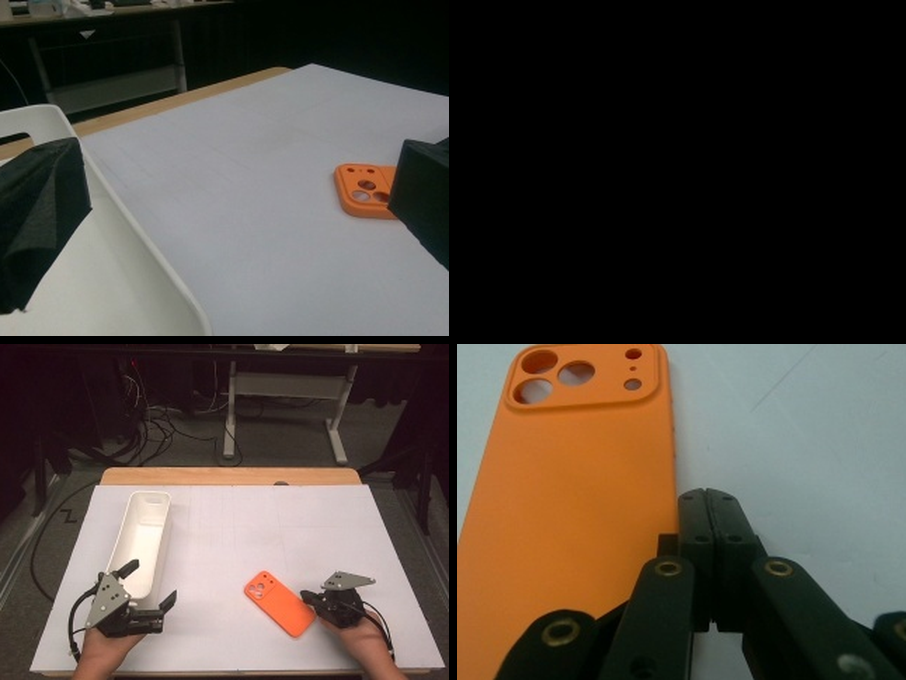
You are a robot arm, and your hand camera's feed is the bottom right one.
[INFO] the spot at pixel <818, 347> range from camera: 0.165 m.
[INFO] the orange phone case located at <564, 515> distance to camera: 0.101 m.
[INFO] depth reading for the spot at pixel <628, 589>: 0.090 m.
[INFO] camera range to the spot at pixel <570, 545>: 0.096 m.
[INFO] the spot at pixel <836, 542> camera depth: 0.116 m.
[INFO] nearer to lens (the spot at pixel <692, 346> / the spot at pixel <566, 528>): The spot at pixel <566, 528>.
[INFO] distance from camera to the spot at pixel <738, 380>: 0.155 m.
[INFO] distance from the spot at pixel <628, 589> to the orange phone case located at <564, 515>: 0.032 m.
